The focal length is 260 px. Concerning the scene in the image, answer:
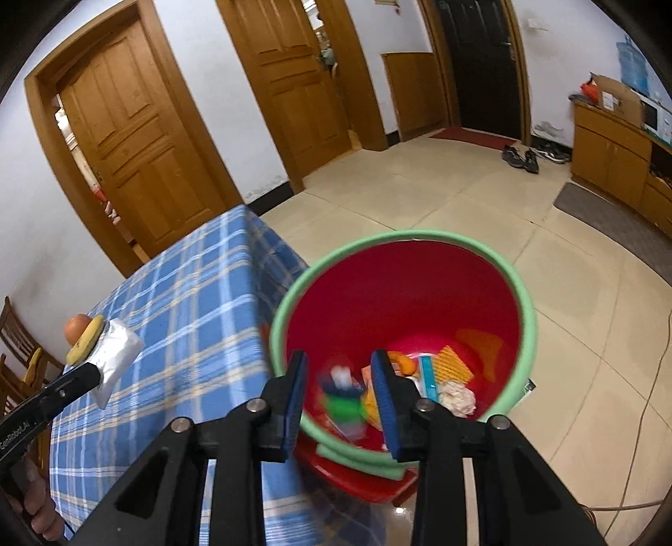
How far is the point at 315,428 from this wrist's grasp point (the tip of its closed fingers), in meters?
0.097

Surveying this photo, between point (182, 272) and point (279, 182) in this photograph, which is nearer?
point (182, 272)

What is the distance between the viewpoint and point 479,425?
68 millimetres

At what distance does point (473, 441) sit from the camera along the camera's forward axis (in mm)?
61

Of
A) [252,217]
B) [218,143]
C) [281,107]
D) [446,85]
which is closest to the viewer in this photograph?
[252,217]

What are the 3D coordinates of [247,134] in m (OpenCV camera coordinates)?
(-0.572, -1.008, 1.355)

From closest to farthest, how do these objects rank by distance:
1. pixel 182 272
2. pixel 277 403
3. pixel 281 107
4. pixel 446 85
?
1. pixel 277 403
2. pixel 182 272
3. pixel 281 107
4. pixel 446 85

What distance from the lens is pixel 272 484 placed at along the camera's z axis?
13.1 cm

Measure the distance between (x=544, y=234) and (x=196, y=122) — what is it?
196.6cm

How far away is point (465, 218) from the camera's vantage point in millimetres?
1108

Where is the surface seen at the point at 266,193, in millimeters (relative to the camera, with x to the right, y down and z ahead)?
(-494, -685, 1658)

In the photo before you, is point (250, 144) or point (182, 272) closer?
point (182, 272)

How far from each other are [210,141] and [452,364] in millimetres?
1654

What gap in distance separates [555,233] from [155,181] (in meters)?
2.431

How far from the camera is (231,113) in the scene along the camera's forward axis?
1218mm

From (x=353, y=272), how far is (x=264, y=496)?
0.840 ft

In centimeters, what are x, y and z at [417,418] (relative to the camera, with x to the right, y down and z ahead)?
(2.6, 4.1, 7.3)

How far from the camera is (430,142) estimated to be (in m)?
1.927

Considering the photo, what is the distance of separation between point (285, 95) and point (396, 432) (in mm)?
2192

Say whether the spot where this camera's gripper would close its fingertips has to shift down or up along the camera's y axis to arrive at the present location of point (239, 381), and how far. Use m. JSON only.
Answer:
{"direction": "down", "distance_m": 0.038}

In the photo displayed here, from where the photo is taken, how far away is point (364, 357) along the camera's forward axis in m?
0.416

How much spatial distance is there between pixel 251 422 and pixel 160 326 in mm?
291

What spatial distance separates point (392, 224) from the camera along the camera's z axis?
1227mm

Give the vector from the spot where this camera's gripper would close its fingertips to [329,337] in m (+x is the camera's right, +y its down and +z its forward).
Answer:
(-0.010, 0.024, 0.209)

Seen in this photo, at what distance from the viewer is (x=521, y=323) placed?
0.542 feet

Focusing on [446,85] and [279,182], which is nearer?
[279,182]

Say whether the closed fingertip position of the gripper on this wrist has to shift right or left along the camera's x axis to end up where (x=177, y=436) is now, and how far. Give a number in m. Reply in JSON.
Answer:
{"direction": "left", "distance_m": 0.050}
